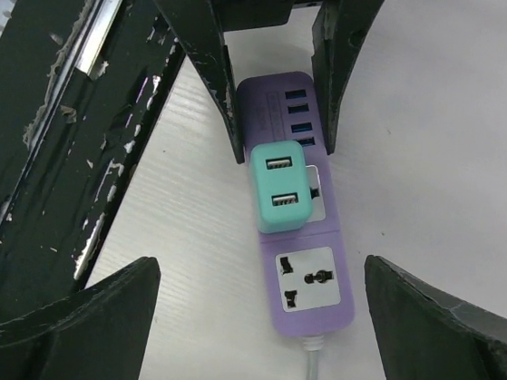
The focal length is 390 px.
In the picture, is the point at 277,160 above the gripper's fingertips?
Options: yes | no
yes
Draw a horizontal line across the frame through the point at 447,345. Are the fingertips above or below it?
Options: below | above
above
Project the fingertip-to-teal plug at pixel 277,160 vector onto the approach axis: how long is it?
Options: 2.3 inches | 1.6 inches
2.3 inches
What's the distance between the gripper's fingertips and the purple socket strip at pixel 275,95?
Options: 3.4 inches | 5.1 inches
5.1 inches
